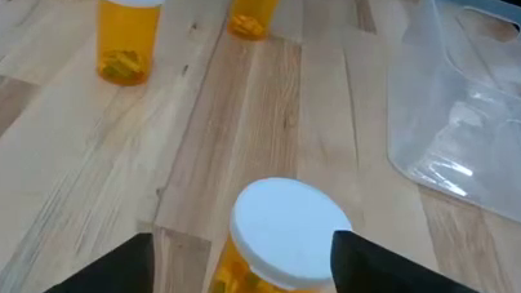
With y measured downward from the top of the image, whose center has the lower y number, the pill bottle seen at (274, 271) or the white cap seen at (288, 218)? Return JSON.

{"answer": "the white cap"}

If a waterline drawn on the image rose steadily from its bottom edge, which of the pill bottle seen at (274, 271) or the white cap seen at (288, 218) would it reach last? Return JSON.

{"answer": "the white cap"}

